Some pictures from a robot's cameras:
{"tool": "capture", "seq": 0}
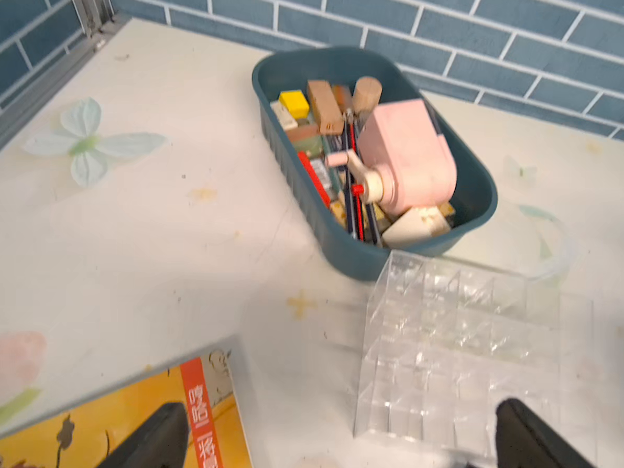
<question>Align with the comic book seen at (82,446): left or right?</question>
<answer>left</answer>
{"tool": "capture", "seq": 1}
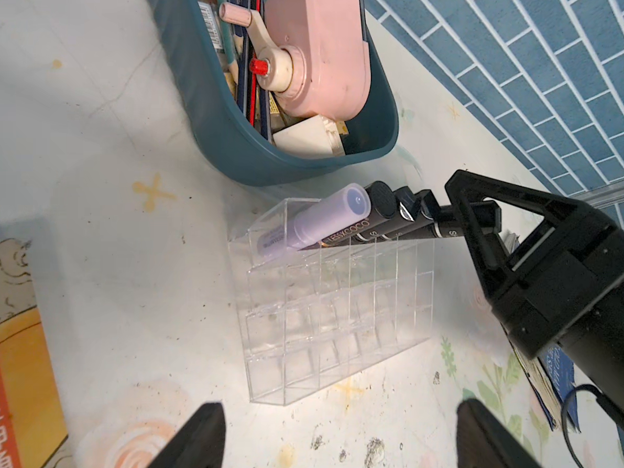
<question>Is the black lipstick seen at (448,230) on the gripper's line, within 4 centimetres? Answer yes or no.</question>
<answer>no</answer>
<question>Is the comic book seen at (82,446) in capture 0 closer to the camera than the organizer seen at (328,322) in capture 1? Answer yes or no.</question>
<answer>yes</answer>
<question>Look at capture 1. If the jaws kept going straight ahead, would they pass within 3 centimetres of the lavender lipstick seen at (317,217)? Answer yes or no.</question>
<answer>yes</answer>
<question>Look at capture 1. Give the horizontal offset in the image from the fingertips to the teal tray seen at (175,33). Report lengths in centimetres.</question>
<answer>9.8 centimetres to the left</answer>
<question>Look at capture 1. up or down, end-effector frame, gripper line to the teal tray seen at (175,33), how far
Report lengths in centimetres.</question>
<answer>7.9 centimetres up</answer>
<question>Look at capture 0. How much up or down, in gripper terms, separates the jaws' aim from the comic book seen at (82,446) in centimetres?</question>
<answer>11.1 centimetres down</answer>
